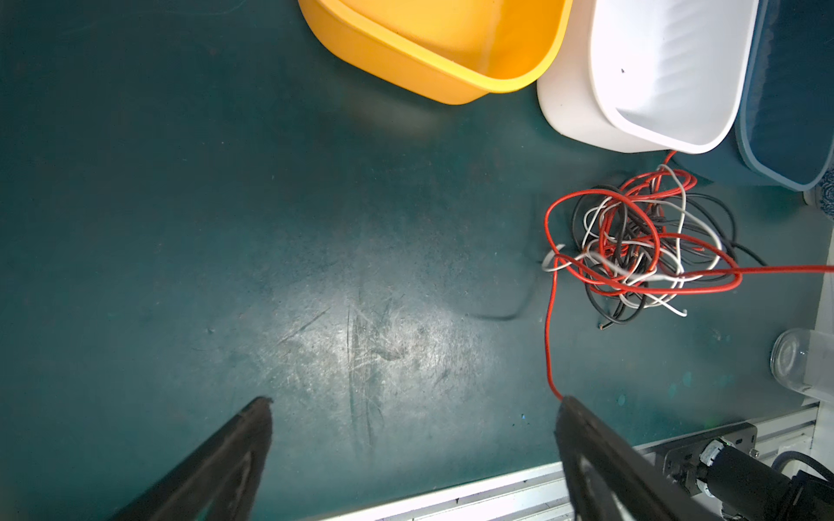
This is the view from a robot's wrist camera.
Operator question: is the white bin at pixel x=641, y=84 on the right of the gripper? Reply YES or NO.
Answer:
YES
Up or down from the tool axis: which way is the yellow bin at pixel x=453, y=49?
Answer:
Go up.
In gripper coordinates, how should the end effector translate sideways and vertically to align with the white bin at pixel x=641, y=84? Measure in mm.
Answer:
You'd move 227 mm right and 97 mm up.
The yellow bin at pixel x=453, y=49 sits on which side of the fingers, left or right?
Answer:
Right!
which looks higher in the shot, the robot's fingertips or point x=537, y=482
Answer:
In the shot, the robot's fingertips appear higher than point x=537, y=482.
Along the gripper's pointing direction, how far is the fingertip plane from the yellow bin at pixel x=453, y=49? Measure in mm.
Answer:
196 mm ahead.
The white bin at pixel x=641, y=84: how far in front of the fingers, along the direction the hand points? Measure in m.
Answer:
0.257 m in the pointing direction.
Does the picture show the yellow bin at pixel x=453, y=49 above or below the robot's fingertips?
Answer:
In the picture, the yellow bin at pixel x=453, y=49 is above the robot's fingertips.
